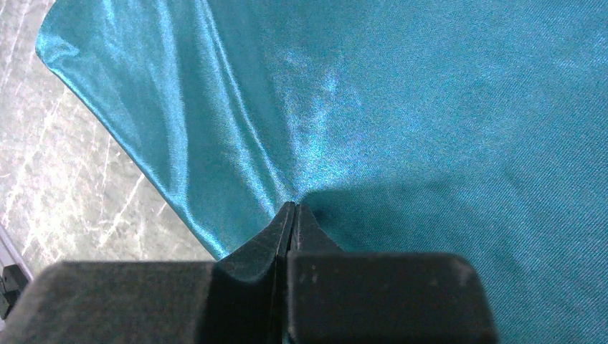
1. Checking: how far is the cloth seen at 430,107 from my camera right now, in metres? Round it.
0.12 metres
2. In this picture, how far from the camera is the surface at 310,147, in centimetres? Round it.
15 centimetres
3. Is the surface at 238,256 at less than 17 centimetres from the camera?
yep
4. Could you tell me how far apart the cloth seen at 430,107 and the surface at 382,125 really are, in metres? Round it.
0.02 metres
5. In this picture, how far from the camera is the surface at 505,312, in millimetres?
114 millimetres
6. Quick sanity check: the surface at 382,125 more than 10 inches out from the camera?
nope
